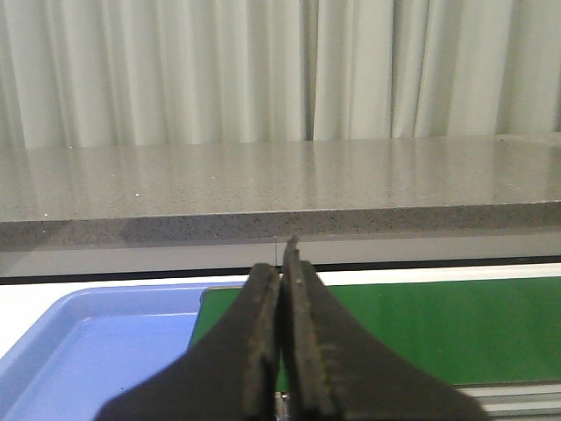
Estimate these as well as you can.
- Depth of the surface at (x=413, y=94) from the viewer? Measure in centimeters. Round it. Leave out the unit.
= 114
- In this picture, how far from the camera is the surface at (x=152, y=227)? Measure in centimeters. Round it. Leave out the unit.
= 60
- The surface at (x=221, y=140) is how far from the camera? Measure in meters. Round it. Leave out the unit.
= 1.22
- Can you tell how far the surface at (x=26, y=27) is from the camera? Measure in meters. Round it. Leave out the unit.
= 1.05
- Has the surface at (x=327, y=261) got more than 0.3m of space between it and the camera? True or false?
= true
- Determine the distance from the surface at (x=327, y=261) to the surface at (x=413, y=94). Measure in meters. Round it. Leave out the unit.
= 0.68
